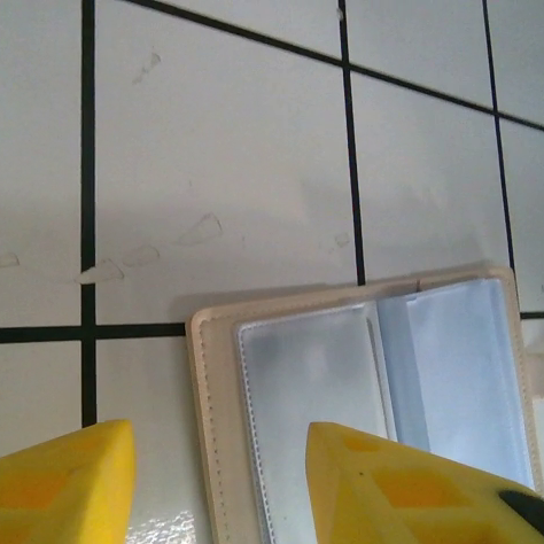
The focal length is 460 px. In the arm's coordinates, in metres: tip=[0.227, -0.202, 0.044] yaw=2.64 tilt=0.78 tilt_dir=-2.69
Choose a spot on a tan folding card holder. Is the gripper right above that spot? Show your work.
Tan folding card holder: at (231, 484)
Going straight down, the gripper lands at: (153, 418)
Gap right in the image ≈ 0.025 m
Gap up in the image ≈ -0.021 m
Image right, in the arm's axes = (cos(yaw), sin(yaw)) = (cos(2.64), sin(2.64)) = (-0.877, 0.481)
Image up, in the arm's axes = (-sin(yaw), cos(yaw)) = (-0.481, -0.877)
Move = gap right × image right + gap up × image up = 0.025 × (-0.877, 0.481) + (-0.021) × (-0.481, -0.877) = (-0.012, 0.030) m
Goal = tip + move = (0.227, -0.202) + (-0.012, 0.030) = (0.215, -0.172) m
Distance to move = √((-0.012)² + 0.030²) = 0.032 m
Lined up (within 0.02 m)? 0.032 ≥ 0.02, so no
